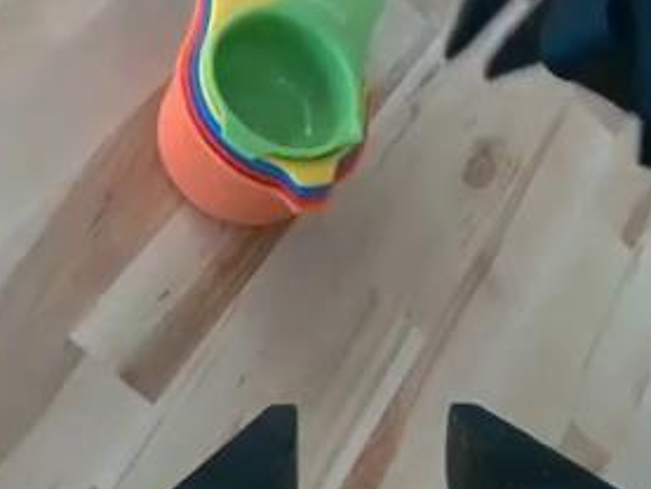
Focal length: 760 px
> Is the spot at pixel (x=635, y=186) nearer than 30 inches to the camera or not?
Yep.
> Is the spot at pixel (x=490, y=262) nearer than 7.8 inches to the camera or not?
Nope.
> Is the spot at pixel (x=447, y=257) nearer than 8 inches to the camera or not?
Nope.
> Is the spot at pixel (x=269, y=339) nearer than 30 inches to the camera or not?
Yep.
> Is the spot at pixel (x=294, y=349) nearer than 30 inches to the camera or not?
Yep.
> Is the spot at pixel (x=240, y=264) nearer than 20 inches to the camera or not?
Yep.
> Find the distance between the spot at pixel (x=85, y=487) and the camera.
From the lens, the spot at pixel (x=85, y=487) is about 11.2 inches away.
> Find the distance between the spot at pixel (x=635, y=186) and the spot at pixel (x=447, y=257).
Measured in 3D, the distance from the spot at pixel (x=635, y=186) to the spot at pixel (x=447, y=257) is 6.5 inches.
